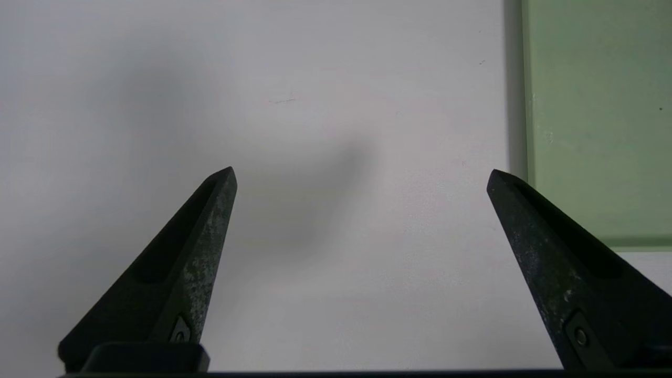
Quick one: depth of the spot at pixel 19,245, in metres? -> 0.210 metres
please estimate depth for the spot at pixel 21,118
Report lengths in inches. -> 8.5 inches
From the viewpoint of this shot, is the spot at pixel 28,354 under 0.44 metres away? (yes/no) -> yes
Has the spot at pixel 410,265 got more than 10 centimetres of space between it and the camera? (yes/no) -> yes
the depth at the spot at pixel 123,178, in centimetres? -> 21.2 centimetres
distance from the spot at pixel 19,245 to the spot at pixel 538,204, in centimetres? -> 28.3 centimetres
